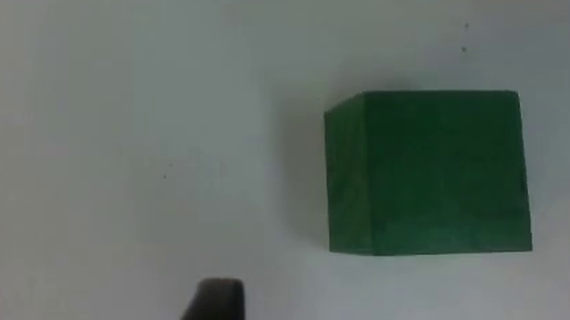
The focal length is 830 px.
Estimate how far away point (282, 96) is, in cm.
29.4
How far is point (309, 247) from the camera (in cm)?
28.6
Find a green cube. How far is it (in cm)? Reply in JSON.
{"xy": [425, 165], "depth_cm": 24.5}
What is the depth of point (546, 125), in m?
0.309
